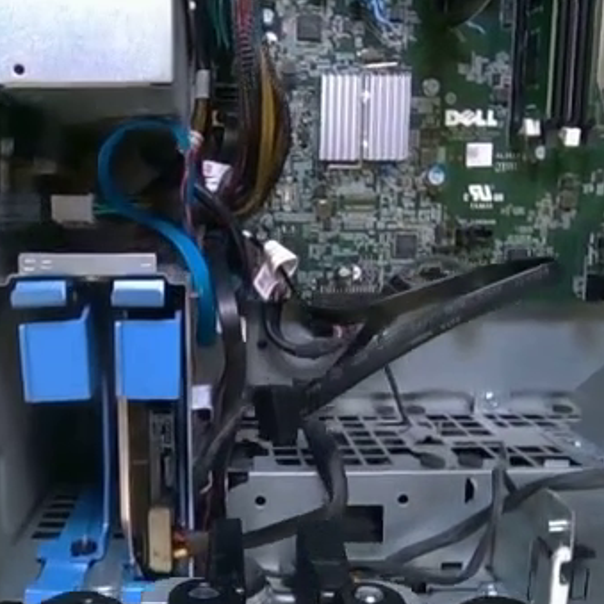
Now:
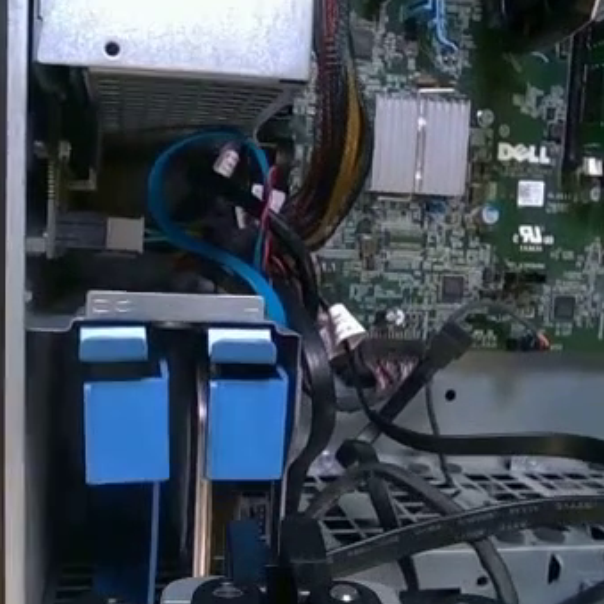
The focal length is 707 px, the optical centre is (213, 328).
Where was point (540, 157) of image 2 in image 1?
[488, 120]
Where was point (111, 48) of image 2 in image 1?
[18, 69]
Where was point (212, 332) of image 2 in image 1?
[116, 282]
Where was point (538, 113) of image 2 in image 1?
[484, 79]
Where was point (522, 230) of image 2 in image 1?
[472, 189]
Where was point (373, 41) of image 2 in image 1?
[321, 24]
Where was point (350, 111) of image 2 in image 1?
[263, 94]
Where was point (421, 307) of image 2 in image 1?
[377, 263]
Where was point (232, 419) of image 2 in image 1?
[135, 351]
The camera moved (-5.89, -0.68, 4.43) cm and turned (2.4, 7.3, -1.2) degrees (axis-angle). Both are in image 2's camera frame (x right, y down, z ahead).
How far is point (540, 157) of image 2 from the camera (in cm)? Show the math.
Same point in image 1: (488, 120)
Lens distortion: small
Corrected for the turn = (488, 120) rotated by (-2.4, -7.3, 1.2) degrees = (390, 164)
Disparity in x = 390 - 540 = -150 px
Pixels from centre = 390 - 213 = 177 px
Depth = (focal length * move right - pixels from centre * move ahead) / disparity = (707 * (-5.89) - 177 * 4.43) / (-150) = (-4164.23 - 784.11) / (-150) = -4948.34 / (-150) = 33.0 cm
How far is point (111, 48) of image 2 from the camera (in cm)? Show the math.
Same point in image 1: (18, 69)
Lens distortion: small
Corrected for the turn = (18, 69) rotated by (-2.4, -7.3, 1.2) degrees = (-74, 86)
Disparity in x = -74 - 111 = -185 px
Pixels from centre = -74 - 213 = -287 px
Depth = (focal length * move right - pixels from centre * move ahead) / disparity = (707 * (-5.89) - (-287) * 4.43) / (-185) = (-4164.23 - (-1271.41)) / (-185) = -2892.82 / (-185) = 15.6 cm
